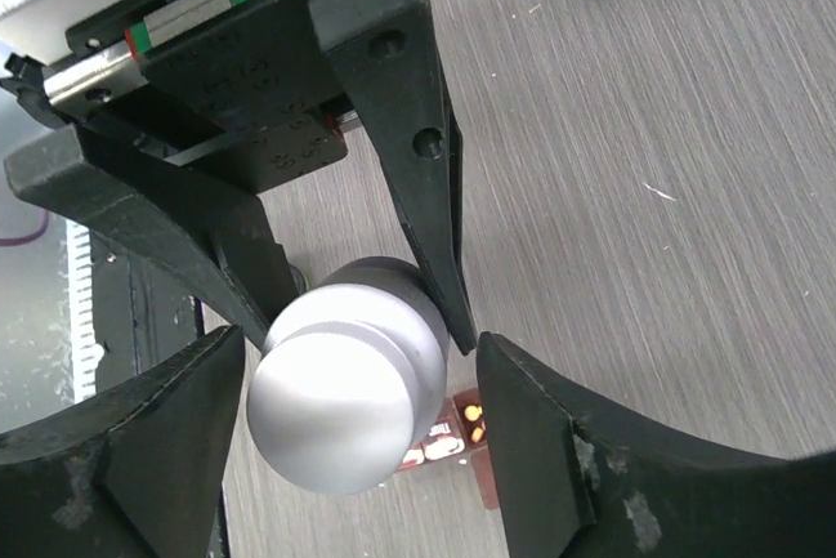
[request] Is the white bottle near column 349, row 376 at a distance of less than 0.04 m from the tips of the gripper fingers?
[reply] Yes
